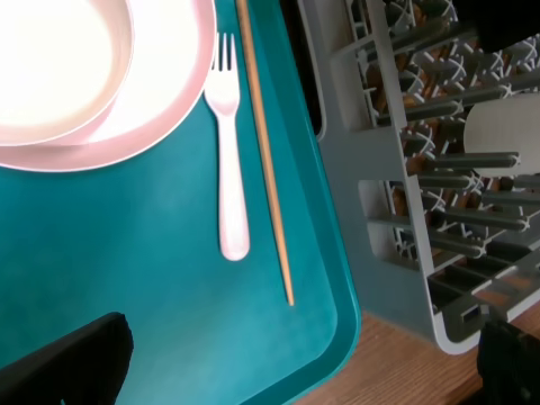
> For a robot that picked up the white fork at 223,82, which way would it carry it to reach the teal tray at 75,246, left or right in the frame? Answer in JSON.
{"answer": "left"}
> The teal tray at 75,246 is the destination. Which way should the wooden chopstick at 251,77 be pushed: left or right? Answer in JSON.
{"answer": "left"}
> which way does the teal tray at 75,246 move in the image to get to the pale plate at 176,23, up or down? Answer in JSON.
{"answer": "up"}
